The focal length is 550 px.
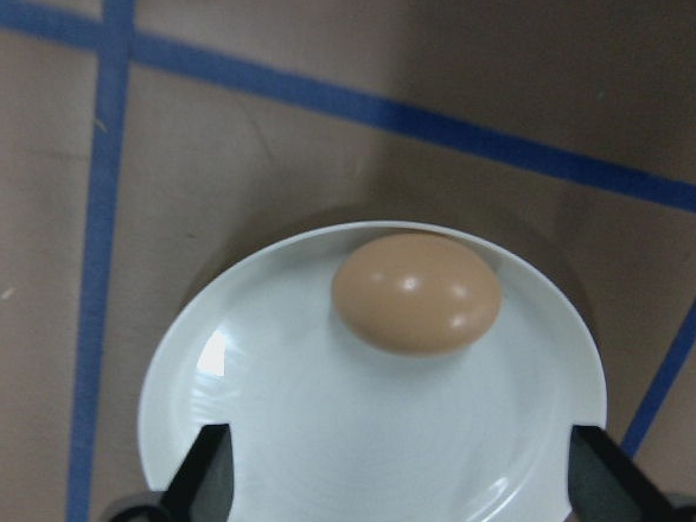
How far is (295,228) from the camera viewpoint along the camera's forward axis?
200 millimetres

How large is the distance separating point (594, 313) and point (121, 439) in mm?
202

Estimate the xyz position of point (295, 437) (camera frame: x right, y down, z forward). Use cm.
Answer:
(-2.2, 7.3, 22.8)

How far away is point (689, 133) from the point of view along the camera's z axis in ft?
0.647

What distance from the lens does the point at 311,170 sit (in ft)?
0.633

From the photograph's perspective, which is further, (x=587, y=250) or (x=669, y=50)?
(x=587, y=250)

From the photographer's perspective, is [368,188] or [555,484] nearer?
[368,188]

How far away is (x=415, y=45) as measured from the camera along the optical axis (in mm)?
180

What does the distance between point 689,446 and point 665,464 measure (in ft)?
0.044

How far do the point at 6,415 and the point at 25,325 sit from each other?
44mm

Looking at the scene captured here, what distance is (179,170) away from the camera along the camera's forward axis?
19.0 cm

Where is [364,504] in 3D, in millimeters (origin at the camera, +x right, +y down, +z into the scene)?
(7, 108, 244)

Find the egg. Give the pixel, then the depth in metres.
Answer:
(419, 292), 0.175 metres

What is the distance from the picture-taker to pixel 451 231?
184 mm

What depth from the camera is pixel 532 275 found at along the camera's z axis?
0.194 m

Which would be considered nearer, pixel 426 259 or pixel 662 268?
pixel 426 259

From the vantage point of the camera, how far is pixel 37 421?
0.223 meters

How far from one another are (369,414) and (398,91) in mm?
128
